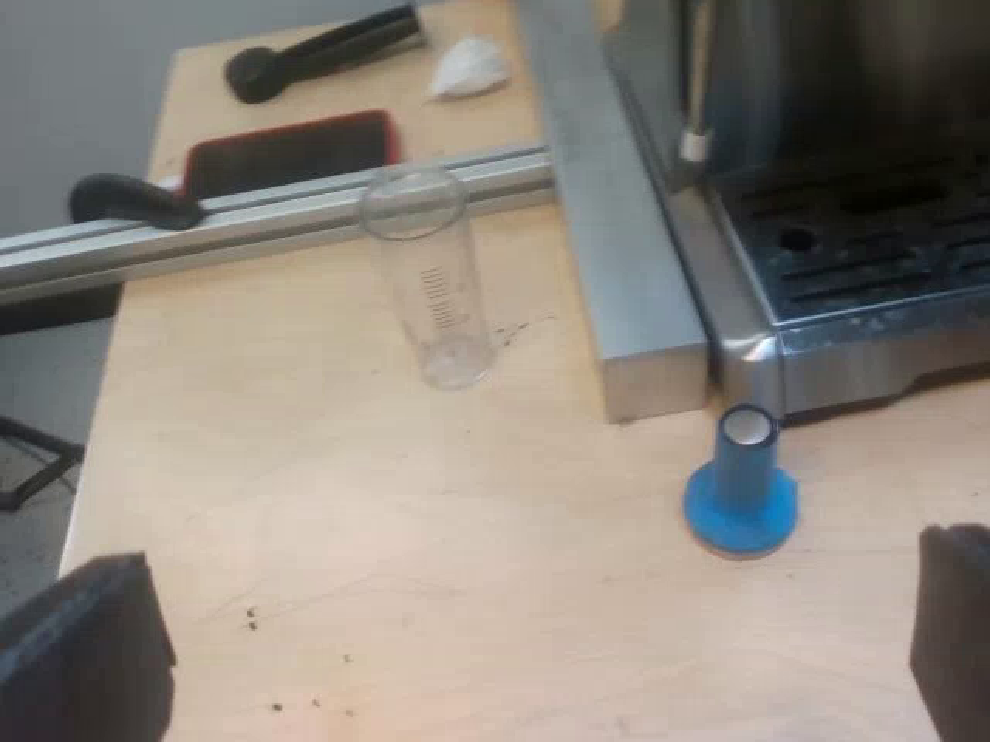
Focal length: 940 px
the blue tamper at [743, 500], width
Reply in plain English. 4.7 centimetres, roughly.
How far would I have to move to get from the grey metal block at [613, 232] to the blue tamper at [743, 500] in a straight line? Reply in plain English. Roughly 16.8 centimetres.
How far back from the lens is the grey metal block at [613, 232]? Reply in plain English. The depth is 49.8 centimetres.
